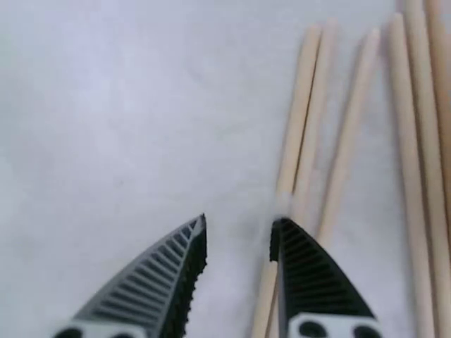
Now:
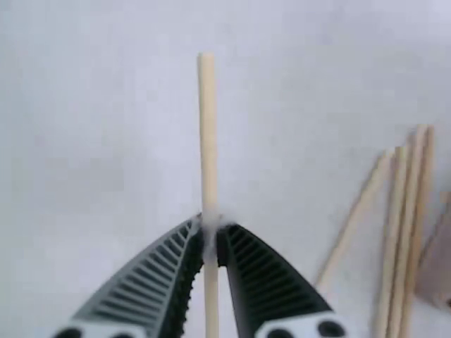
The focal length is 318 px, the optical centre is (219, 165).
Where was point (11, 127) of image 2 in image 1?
out of view
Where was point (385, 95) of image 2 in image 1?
out of view
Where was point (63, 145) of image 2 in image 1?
out of view
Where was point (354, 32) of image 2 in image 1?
out of view
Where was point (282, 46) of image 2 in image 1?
out of view
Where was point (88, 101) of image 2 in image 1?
out of view
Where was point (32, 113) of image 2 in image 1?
out of view
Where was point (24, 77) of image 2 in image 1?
out of view
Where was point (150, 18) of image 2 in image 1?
out of view
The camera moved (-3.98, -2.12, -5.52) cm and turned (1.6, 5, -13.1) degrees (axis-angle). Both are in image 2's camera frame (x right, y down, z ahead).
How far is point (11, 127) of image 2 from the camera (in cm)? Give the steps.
Same point in image 1: out of view, so can't triangulate
Depth by eye ≈ 20.6 cm
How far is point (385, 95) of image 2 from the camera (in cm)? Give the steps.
Same point in image 1: out of view, so can't triangulate
Depth by eye ≈ 19.4 cm
